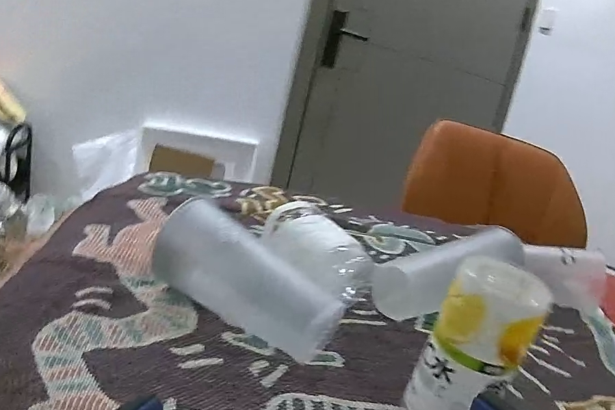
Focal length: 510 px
What's the actual width across the frosted cup at (204, 254) (cm)?
=> 6.6 centimetres
How long is it, the frosted cup at (204, 254) (cm)?
=> 15.7 centimetres
Compute the norm of the vector from the dark handle at (336, 31) to the frosted cup at (204, 254). Measure in cm.
=> 162.4 centimetres
